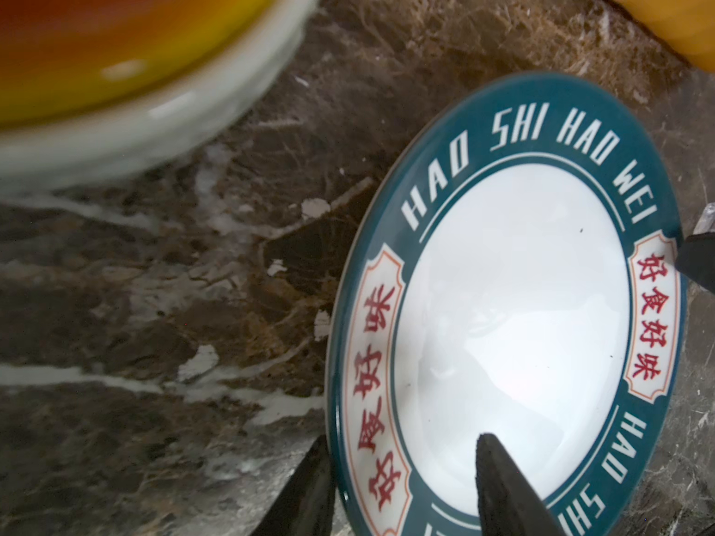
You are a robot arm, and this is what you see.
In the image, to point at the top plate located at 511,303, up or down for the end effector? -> up
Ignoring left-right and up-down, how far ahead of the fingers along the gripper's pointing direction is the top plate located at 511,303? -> 5.7 centimeters
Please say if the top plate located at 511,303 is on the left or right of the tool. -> right
